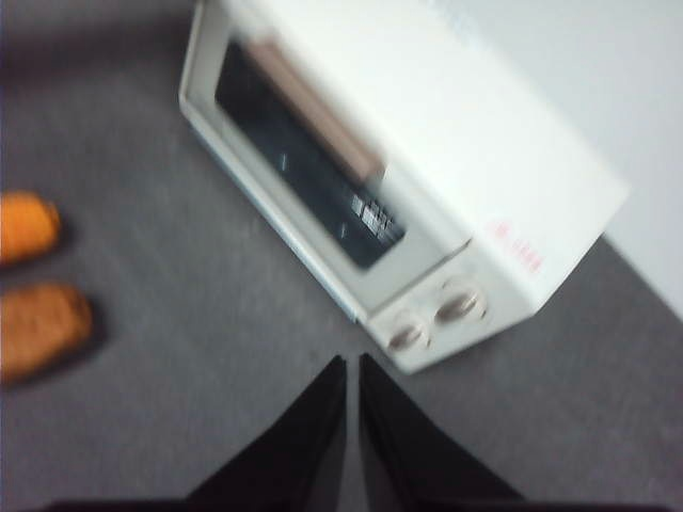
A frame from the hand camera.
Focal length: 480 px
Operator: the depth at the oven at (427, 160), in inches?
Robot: approx. 13.3 inches
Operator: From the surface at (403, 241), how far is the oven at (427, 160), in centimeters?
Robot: approx. 6.7 centimeters
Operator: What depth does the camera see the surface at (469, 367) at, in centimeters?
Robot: approx. 53.2 centimeters
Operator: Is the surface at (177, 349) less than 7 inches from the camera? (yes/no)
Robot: no
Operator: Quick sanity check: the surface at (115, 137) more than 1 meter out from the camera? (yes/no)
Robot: no
